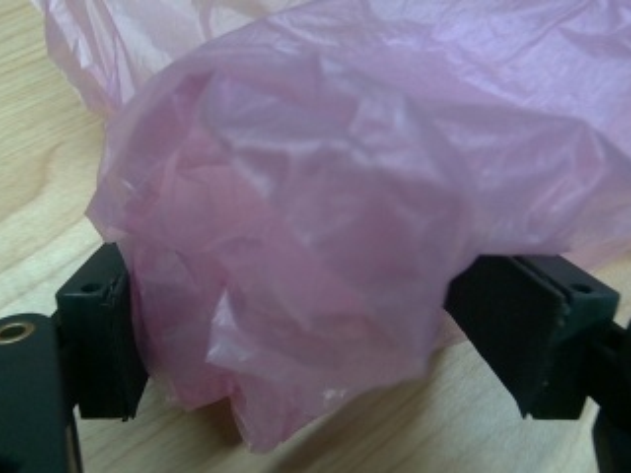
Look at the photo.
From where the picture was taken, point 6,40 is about 137mm away.
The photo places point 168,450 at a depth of 90mm.
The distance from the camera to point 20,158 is 117mm.
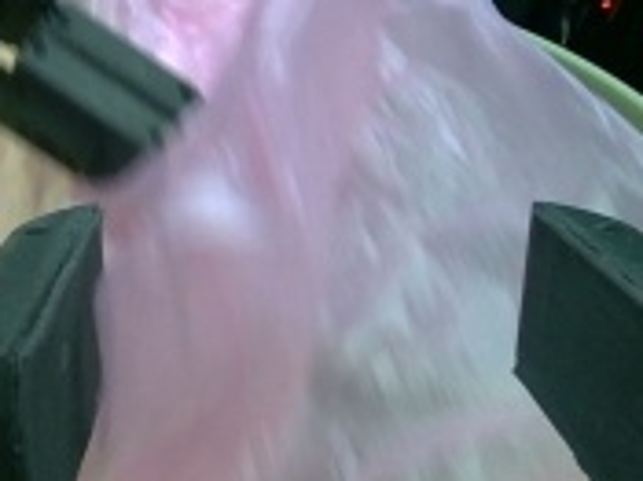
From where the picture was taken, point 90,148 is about 146mm away.
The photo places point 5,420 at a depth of 66mm.
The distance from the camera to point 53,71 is 141mm.
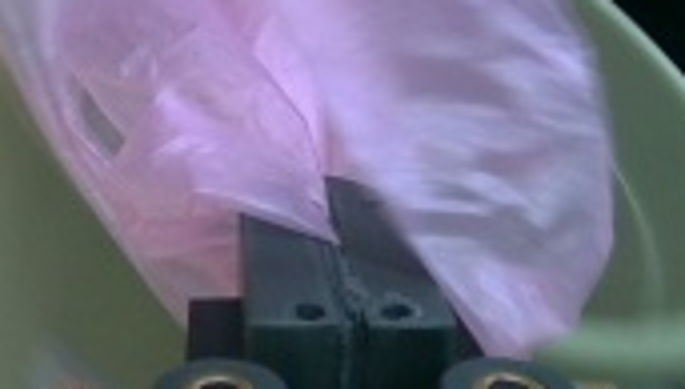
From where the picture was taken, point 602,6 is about 292mm away.
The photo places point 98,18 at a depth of 114mm.
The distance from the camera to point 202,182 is 103mm.
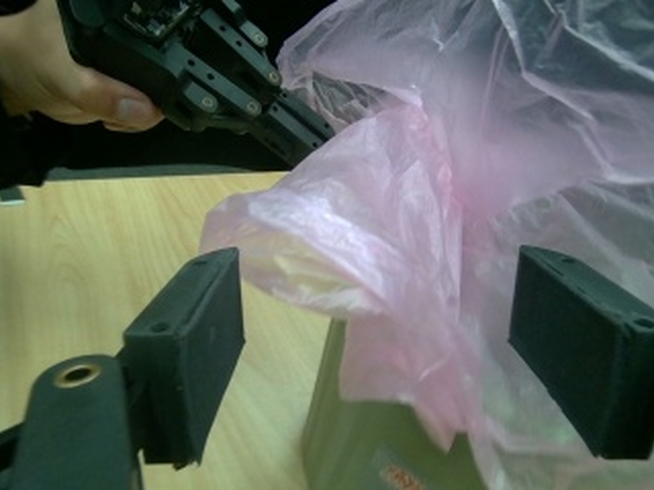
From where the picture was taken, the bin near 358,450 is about 235mm away.
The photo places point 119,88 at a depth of 201mm.
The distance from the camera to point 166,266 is 444mm.
